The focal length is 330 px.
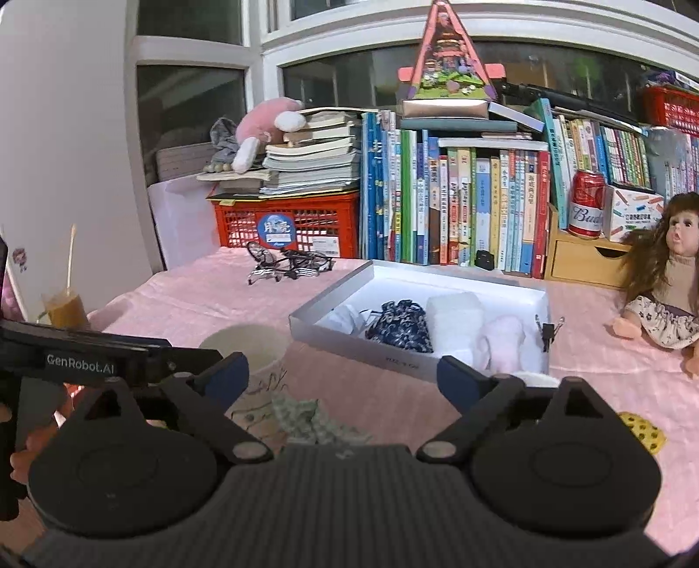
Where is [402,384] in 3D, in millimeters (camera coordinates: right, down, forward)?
(57, 107, 316)

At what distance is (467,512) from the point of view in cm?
3.9

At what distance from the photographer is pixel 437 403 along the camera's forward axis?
0.285 meters

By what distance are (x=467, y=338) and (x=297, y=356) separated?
0.195 meters

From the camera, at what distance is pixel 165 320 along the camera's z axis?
46.5 centimetres

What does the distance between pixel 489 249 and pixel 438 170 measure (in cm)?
18.1

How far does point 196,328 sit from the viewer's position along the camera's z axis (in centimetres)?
44.4

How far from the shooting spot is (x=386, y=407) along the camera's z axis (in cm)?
28.9

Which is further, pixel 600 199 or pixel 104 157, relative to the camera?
pixel 104 157

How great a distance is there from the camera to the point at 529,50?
0.532 meters

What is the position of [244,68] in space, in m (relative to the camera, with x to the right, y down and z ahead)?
(-0.295, -0.610, 0.772)

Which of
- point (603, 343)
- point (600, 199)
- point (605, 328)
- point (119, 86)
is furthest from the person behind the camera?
point (119, 86)

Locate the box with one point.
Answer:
(332, 302)

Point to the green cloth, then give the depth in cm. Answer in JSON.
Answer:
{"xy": [306, 420], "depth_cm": 21.6}

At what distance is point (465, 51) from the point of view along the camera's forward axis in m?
0.502

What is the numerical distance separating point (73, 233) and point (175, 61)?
0.472m

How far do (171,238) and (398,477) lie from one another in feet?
2.468

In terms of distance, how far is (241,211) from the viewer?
732 millimetres

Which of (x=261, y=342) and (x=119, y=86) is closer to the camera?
(x=261, y=342)
